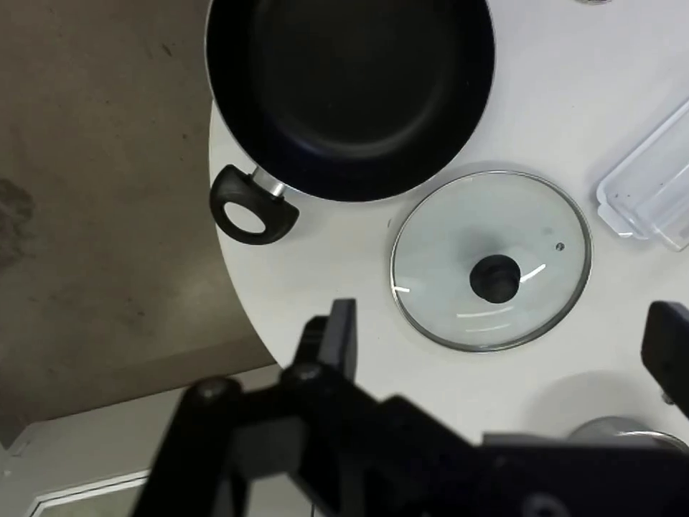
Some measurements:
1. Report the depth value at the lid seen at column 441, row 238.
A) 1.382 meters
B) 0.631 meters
B
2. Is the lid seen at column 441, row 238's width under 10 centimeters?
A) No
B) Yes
A
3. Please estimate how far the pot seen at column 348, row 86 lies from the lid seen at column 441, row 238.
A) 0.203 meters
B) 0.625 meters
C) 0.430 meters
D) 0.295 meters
A
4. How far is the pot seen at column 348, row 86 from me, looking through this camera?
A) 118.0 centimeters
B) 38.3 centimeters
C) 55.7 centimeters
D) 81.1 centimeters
C
